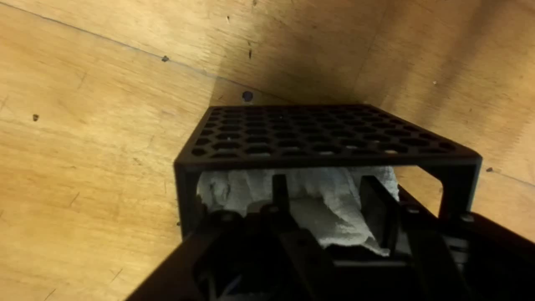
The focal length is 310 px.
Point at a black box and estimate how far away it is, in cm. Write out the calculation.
Pixel: (326, 161)
Endpoints: (174, 172), (479, 154)
Apparent size = sqrt((479 - 174)^2 + (172 - 154)^2) = 306 px
Physical size: about 13.0 cm
Depth = focal length * physical size / apparent size = 310 * 13.0 / 306 = 13.2 cm
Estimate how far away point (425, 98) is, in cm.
26.1
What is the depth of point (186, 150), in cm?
13.9
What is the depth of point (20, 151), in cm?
25.1
